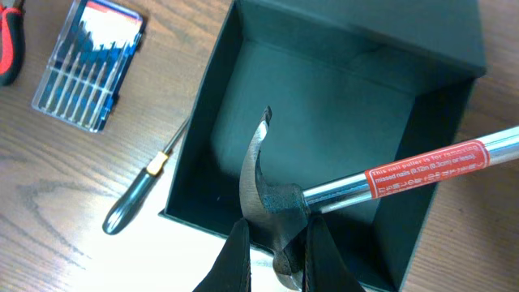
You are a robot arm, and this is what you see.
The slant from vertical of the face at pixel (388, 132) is 90 deg.
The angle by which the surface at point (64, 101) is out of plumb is 84 deg.
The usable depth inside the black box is 7.6 centimeters.
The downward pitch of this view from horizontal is 90 deg.
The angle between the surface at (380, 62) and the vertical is 2 deg.
